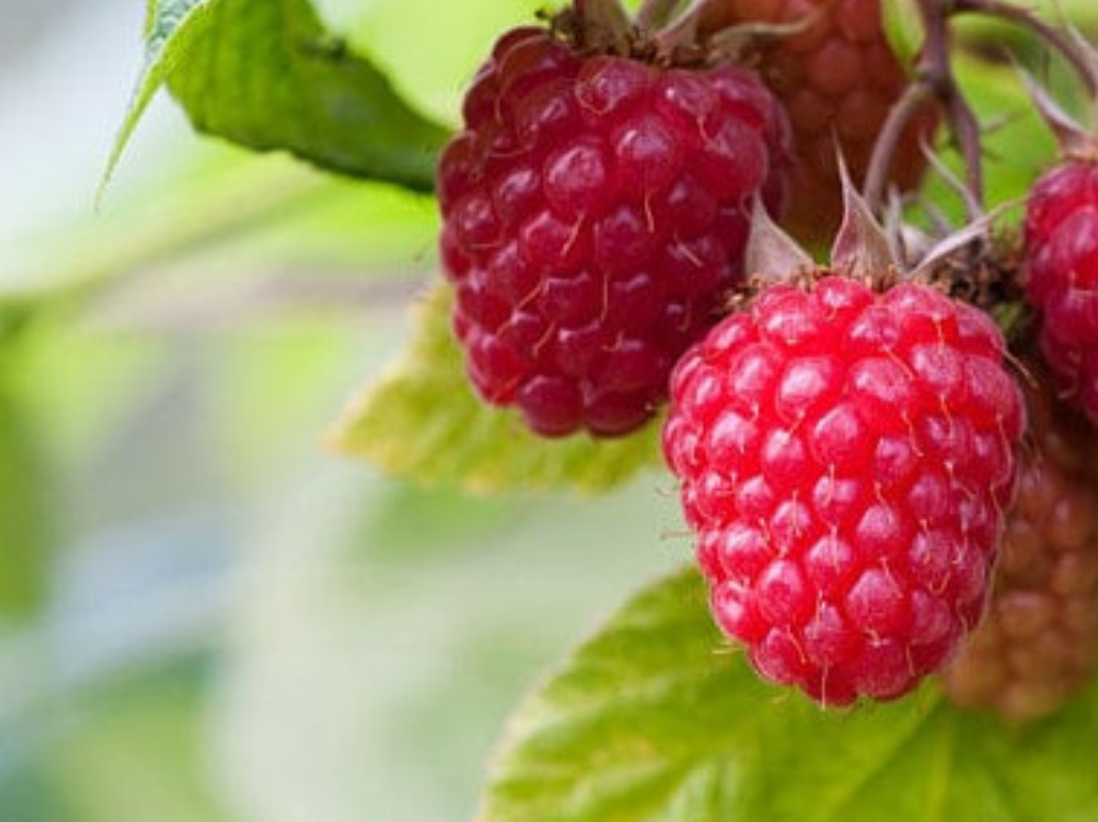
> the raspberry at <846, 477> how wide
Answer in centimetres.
Approximately 2.2 centimeters.
